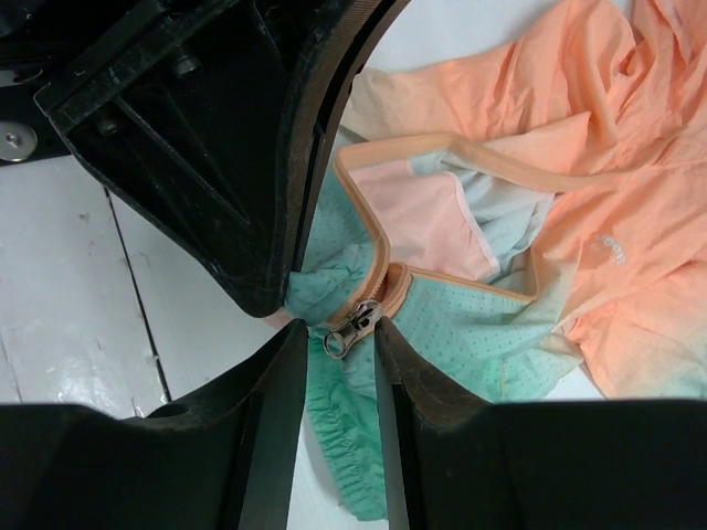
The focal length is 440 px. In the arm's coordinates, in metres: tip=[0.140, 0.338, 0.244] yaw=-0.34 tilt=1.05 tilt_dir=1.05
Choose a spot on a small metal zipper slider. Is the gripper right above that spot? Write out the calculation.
Small metal zipper slider: at (343, 337)
Where the gripper would land: (334, 325)
Gap right in the picture ≈ 0.003 m
Gap up in the picture ≈ -0.004 m
Picture right, in the arm's axes = (cos(yaw), sin(yaw)) = (cos(-0.34), sin(-0.34)) = (0.943, -0.333)
Picture up, in the arm's axes = (-sin(yaw), cos(yaw)) = (0.333, 0.943)
Move = gap right · picture right + gap up · picture up = 0.003 · (0.943, -0.333) + (-0.004) · (0.333, 0.943) = (0.001, -0.005) m
Goal = tip + move = (0.140, 0.338) + (0.001, -0.005) = (0.141, 0.333) m
Distance to move = √(0.001² + (-0.005)²) = 0.005 m
Lined up (within 0.02 m)? 0.005 < 0.02, so yes
